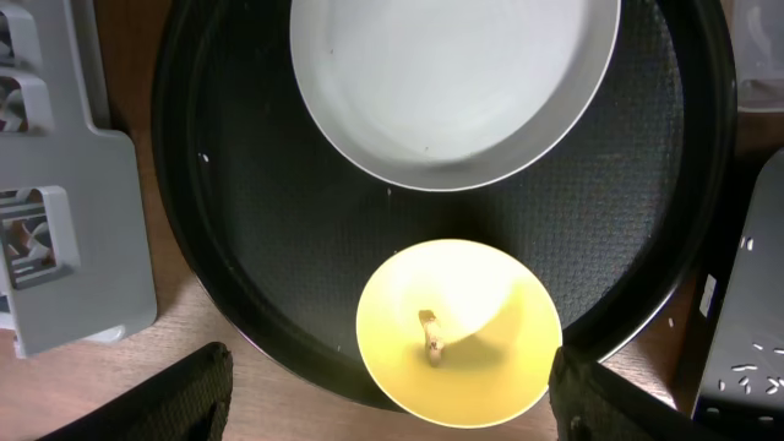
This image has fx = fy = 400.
How far do the fingertips need to slide left or right to match up with the pale grey-green plate @ (x=453, y=86)? [centimeters] Format: JSON Positive means right. Answer: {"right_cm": 4.0}
Is the target, the yellow bowl @ (x=478, y=369), left or right of where the fingers are? Format: JSON Answer: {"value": "right"}
sideways offset the round black tray @ (x=662, y=221) vs gripper
[centimeters] Format: JSON Use signs: + is right. Answer: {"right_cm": 16.4}
